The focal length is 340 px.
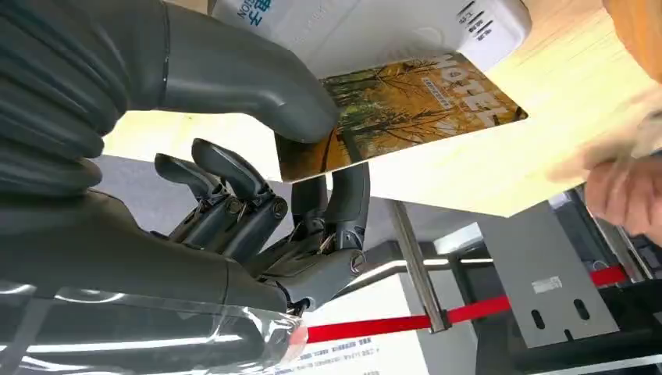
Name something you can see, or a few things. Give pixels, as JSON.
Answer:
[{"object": "sensor", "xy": [367, 26]}, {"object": "card", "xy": [407, 109]}]

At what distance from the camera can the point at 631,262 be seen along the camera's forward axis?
1.078 m
